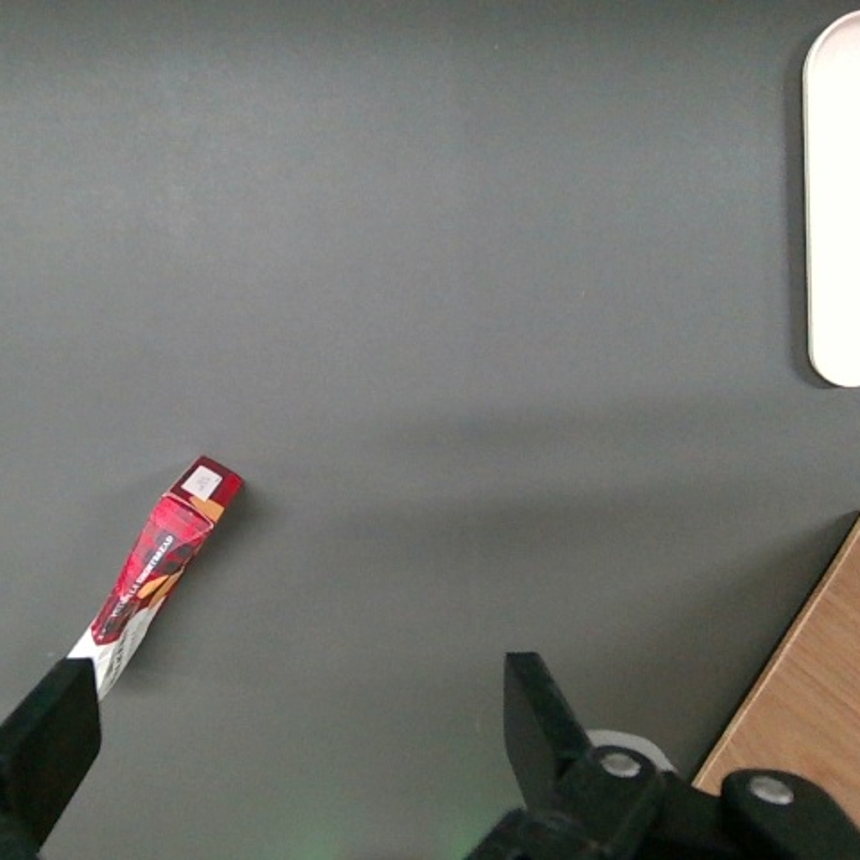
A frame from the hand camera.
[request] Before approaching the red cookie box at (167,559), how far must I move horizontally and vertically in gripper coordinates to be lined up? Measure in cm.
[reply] Left: 11.1 cm, down: 8.3 cm.
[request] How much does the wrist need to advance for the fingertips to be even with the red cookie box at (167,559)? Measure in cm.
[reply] ~30.9 cm.
